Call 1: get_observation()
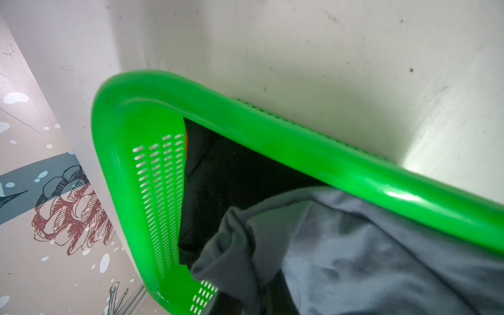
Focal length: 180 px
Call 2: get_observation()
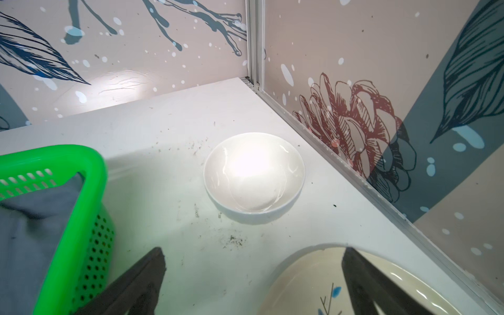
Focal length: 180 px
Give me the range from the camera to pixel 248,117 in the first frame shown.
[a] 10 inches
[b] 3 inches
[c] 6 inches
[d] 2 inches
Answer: b
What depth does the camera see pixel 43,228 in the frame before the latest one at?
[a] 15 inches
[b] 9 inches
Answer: a
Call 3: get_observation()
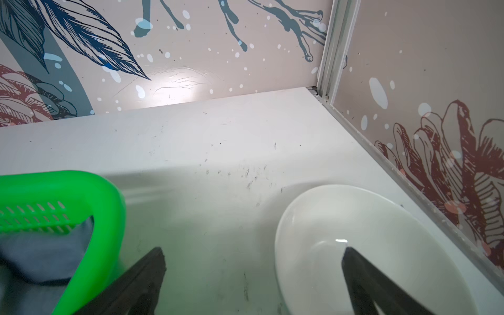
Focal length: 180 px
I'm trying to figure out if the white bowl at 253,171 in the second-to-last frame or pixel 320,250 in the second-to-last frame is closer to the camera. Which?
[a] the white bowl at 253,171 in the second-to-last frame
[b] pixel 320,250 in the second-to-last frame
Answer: b
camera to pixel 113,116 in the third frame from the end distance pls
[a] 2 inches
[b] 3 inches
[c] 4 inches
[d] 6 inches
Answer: c
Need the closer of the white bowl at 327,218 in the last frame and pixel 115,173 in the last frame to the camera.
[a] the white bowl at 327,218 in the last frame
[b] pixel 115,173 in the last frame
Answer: a
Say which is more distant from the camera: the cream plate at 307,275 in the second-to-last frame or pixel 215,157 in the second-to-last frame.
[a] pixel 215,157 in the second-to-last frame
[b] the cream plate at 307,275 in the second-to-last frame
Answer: a
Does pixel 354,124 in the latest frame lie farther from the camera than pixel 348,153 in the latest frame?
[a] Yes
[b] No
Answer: a
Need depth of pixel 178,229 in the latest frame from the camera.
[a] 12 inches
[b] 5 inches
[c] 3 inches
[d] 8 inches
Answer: d
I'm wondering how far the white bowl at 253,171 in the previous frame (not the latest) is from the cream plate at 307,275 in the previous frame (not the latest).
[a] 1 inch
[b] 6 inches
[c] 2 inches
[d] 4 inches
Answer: b
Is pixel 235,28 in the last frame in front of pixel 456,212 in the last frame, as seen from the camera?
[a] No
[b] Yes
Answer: a
